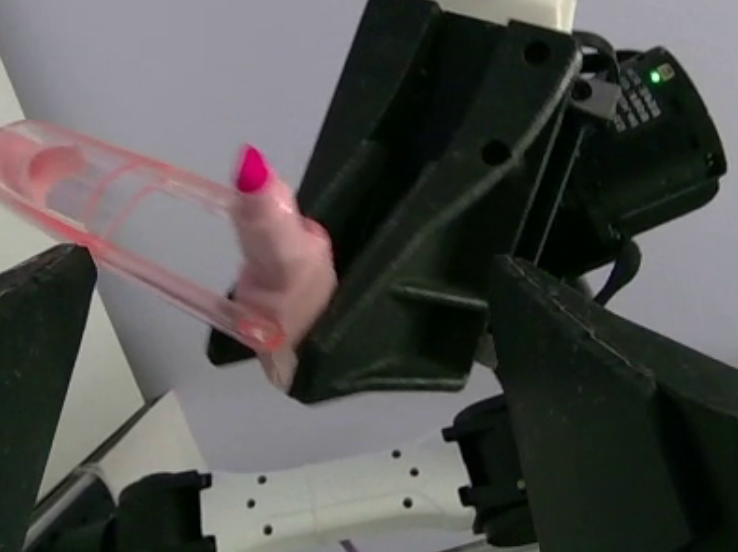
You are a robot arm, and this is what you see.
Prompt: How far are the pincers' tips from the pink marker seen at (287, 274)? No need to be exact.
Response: About 0.02 m.

